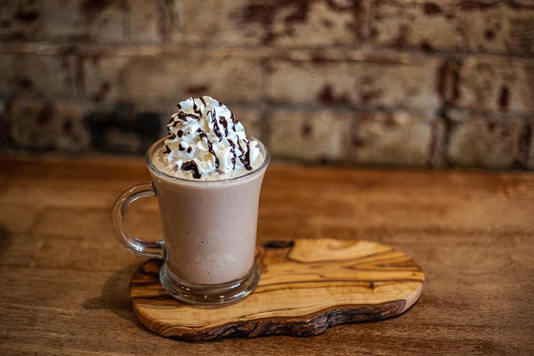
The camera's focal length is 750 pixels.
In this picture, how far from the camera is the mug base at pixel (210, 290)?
21.9 inches

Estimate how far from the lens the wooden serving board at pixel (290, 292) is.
22.1 inches

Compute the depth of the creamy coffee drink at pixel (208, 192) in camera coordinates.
20.4 inches

